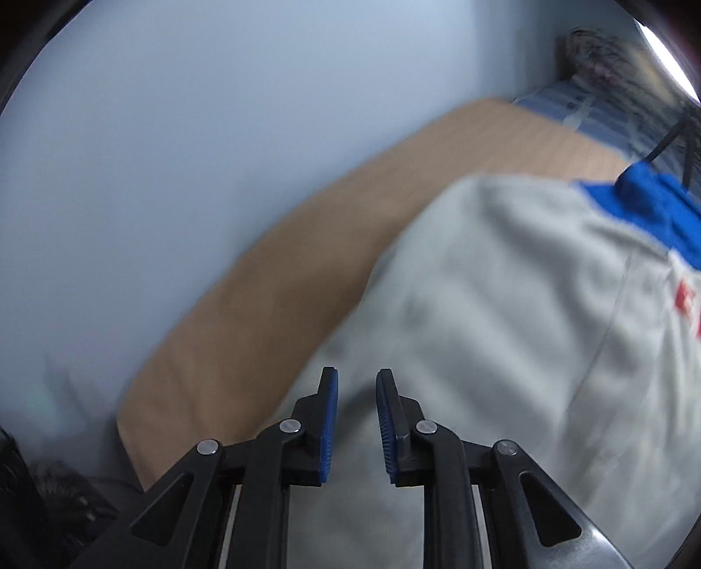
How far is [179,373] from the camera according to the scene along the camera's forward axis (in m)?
0.215

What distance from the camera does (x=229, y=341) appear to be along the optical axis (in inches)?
8.47

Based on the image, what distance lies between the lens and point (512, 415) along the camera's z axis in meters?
0.126

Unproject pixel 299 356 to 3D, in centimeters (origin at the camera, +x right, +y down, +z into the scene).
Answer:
(-4.0, 4.0, 19.8)

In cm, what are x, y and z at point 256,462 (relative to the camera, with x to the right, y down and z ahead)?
(-2.6, 4.4, 6.1)

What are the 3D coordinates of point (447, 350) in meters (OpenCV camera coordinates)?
(0.057, 0.029, 0.156)

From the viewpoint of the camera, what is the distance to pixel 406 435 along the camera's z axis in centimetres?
7.6

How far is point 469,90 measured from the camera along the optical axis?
31.3cm

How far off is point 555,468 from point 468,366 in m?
0.091

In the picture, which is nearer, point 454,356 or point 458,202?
point 454,356

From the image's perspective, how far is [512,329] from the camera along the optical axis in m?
0.151

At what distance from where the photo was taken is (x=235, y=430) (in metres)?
0.180

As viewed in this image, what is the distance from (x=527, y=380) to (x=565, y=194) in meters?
0.179

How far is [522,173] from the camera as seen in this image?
229mm

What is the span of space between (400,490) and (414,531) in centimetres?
2.9

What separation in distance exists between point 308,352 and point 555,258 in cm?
20.3

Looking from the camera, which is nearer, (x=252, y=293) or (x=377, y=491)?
(x=377, y=491)

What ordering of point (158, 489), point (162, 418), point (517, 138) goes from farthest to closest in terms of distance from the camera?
point (517, 138)
point (162, 418)
point (158, 489)

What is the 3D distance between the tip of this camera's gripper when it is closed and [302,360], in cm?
7.7

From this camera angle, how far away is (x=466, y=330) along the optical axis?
15.7cm

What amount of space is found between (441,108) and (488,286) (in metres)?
0.318

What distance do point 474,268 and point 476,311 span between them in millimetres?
33

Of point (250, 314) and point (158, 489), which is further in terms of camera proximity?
point (250, 314)

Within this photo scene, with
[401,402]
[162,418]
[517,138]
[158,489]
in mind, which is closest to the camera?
[158,489]

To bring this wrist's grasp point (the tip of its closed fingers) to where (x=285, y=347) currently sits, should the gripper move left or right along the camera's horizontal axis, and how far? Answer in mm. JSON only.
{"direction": "left", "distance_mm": 53}

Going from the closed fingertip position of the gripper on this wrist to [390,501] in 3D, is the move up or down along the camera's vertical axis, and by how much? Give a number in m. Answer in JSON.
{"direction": "down", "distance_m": 0.073}

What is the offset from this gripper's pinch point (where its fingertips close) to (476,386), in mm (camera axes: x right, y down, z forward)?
(71, 12, 12)
